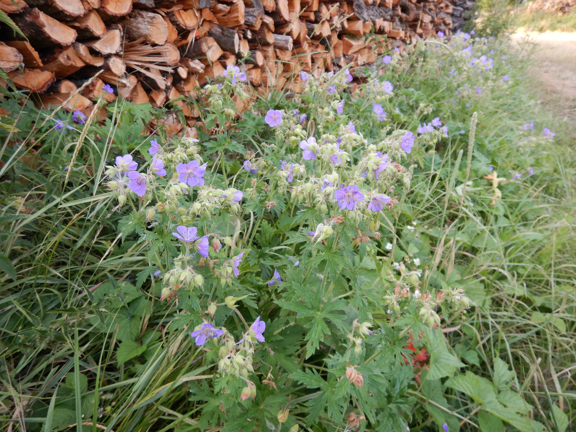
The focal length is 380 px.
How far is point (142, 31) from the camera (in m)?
1.207
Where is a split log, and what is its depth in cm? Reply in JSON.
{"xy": [45, 29], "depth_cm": 99.7}
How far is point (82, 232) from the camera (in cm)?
104.5
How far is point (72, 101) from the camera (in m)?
1.139
